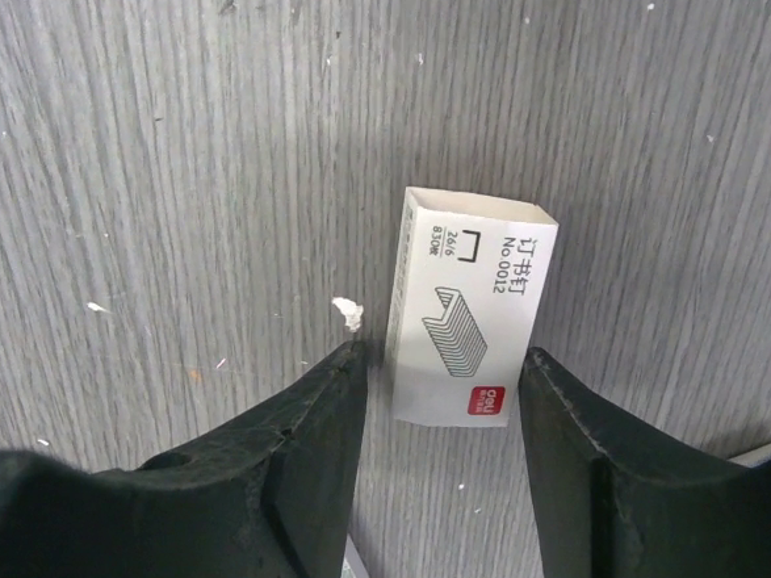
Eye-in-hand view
What side-to-side motion aligns the claw with the small white staple box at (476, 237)? [metres] Tell me briefly.
Answer:
About 0.008 m to the right, I think.
Before grasping the red logo, should you move the gripper right?
Answer:
yes
